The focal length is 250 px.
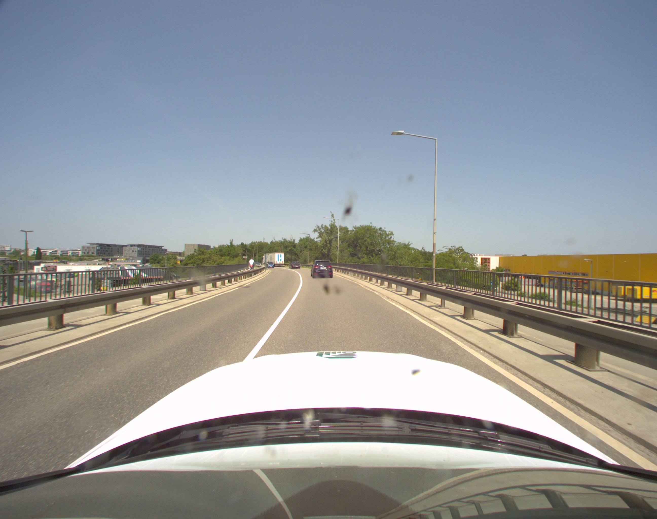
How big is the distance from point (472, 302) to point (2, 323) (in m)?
8.66

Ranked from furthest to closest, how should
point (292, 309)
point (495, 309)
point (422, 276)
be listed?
1. point (422, 276)
2. point (292, 309)
3. point (495, 309)

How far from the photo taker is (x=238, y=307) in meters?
8.25

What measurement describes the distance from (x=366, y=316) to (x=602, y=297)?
17.3 feet

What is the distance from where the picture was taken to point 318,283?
53.7 ft

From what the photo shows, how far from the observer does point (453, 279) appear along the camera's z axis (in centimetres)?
1166

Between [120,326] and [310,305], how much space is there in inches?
196

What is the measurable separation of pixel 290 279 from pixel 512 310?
57.6ft

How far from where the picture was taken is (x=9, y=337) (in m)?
4.66

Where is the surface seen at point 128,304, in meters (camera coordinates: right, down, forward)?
(-6.71, 1.50, 8.08)

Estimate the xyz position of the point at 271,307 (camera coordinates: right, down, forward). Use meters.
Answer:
(-2.03, 1.61, 8.12)

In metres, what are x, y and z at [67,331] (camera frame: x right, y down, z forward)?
(-5.58, 1.52, 5.17)

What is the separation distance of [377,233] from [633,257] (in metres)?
88.6

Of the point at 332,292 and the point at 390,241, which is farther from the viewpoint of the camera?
the point at 390,241

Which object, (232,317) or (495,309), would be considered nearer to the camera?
(495,309)

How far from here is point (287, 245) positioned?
68805mm

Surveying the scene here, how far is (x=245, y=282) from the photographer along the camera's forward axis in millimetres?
17045

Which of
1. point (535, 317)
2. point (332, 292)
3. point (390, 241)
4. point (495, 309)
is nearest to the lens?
point (535, 317)

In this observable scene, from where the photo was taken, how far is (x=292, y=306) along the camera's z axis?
8.19 metres

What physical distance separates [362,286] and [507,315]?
32.6 feet

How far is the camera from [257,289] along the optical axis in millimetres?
13550

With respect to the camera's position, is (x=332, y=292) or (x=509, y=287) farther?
(x=332, y=292)

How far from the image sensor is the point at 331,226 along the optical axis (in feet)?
162
